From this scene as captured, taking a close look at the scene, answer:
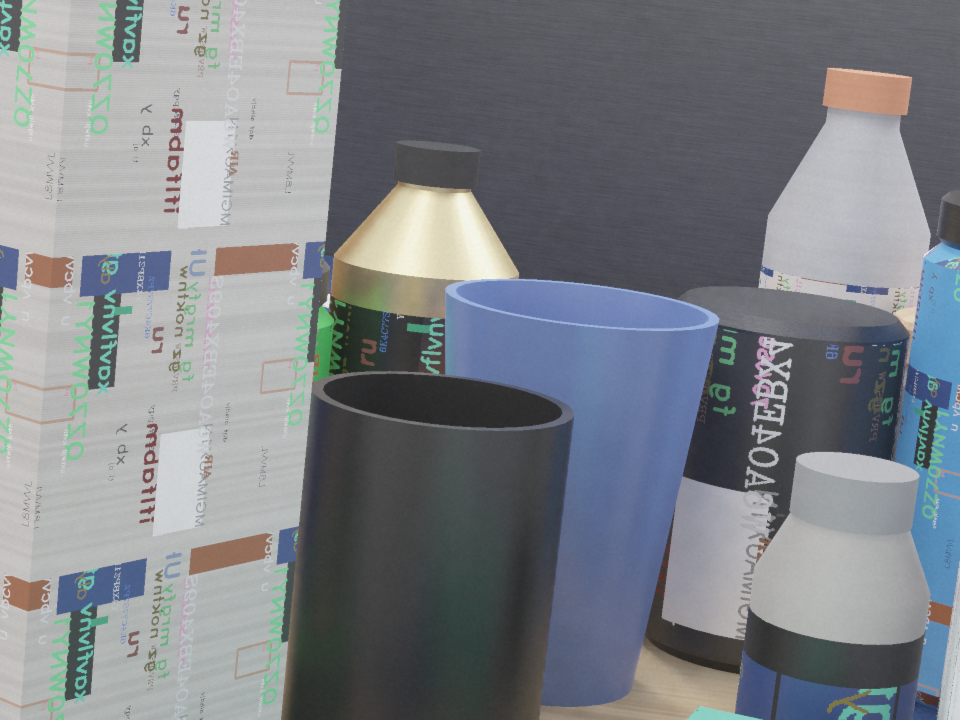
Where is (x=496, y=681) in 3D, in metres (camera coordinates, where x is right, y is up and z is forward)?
(0.004, -0.079, 0.551)

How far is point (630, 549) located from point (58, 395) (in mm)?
279

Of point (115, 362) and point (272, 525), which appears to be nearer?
point (115, 362)

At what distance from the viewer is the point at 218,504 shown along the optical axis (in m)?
0.42

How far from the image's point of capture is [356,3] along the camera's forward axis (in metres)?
1.43

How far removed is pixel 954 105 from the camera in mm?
1330

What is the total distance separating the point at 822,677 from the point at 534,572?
7.4 centimetres

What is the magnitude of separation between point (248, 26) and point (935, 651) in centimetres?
34.9

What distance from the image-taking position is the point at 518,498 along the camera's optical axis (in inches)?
21.38

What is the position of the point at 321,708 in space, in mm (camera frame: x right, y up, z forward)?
(-39, -86, 554)

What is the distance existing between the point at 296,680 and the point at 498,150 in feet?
2.90

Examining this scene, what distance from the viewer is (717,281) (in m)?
1.39

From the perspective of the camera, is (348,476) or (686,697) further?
(686,697)

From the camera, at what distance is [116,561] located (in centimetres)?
39.8

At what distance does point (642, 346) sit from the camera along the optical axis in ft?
2.00

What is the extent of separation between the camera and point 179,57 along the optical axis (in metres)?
0.39
